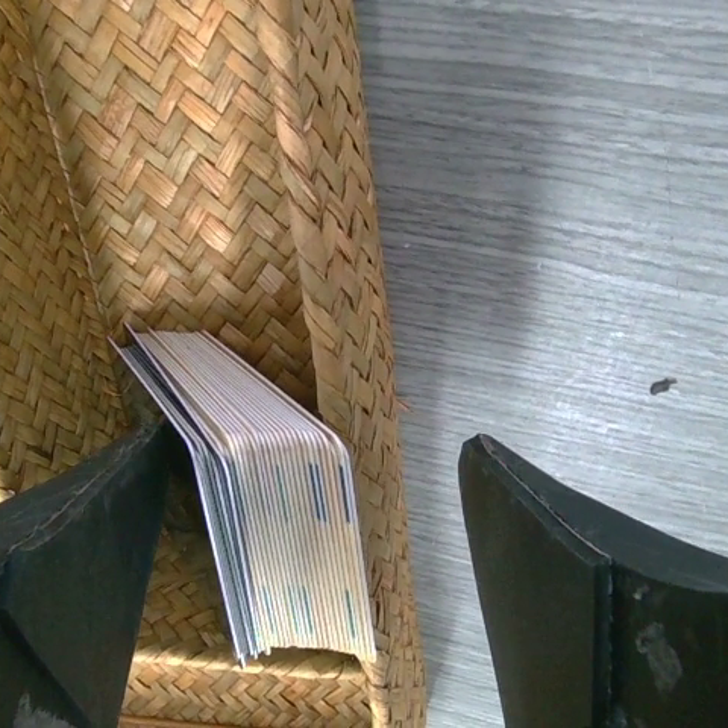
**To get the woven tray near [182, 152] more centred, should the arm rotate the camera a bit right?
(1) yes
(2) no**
(2)

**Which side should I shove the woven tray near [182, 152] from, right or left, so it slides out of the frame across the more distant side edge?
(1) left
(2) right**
(1)

